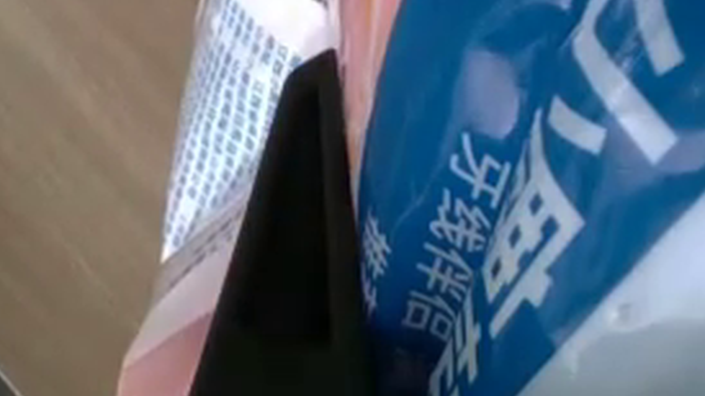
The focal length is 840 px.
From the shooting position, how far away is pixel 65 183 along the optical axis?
44.4 centimetres

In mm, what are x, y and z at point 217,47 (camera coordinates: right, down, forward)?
(-25, -27, 150)

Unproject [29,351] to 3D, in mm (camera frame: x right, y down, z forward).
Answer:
(-166, 78, 427)

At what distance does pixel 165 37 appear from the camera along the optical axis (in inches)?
18.55

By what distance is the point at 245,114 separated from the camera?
0.464 feet

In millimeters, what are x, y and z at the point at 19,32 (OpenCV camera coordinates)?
(-184, -91, 446)

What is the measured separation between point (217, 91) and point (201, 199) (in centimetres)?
2.0

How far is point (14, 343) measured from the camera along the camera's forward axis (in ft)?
1.393

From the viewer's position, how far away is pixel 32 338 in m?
0.428

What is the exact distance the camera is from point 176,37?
47.2cm

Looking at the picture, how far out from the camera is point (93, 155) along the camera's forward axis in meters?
0.451

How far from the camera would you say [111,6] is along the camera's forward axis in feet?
1.522

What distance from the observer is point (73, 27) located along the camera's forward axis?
1.495 ft
